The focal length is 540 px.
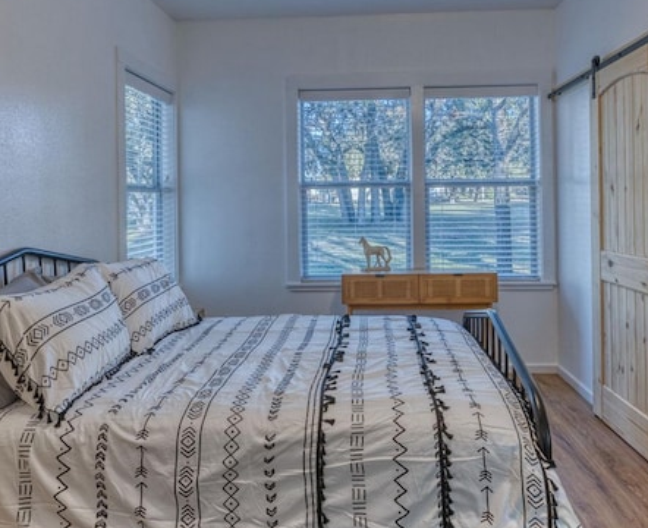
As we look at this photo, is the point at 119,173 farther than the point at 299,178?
No

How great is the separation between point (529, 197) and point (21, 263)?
3.53 meters

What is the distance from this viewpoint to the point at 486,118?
4161mm

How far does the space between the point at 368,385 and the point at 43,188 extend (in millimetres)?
1819

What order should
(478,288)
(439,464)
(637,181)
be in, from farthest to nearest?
(478,288)
(637,181)
(439,464)

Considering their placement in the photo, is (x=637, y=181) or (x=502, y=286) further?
(x=502, y=286)

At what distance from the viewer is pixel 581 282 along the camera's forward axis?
3.71m

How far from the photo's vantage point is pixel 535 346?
4.18 m

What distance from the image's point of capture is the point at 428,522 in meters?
1.53

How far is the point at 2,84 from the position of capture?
88.5 inches

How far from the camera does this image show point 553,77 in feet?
13.2

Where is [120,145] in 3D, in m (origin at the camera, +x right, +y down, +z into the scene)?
(-1.25, -0.73, 3.28)

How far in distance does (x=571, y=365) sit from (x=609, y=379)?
2.37 ft

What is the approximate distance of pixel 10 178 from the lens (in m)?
2.31

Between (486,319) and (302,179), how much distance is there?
206 cm

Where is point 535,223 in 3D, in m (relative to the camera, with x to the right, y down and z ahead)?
(1.68, -0.32, 4.21)

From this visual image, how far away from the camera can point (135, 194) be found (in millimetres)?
3635

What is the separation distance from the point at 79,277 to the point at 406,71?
296 centimetres

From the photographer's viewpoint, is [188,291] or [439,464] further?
[188,291]

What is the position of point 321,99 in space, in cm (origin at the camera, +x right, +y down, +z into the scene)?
(-2, -131, 418)

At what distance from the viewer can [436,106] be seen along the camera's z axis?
4157mm

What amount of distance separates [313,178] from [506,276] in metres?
1.72

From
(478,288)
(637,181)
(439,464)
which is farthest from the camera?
(478,288)
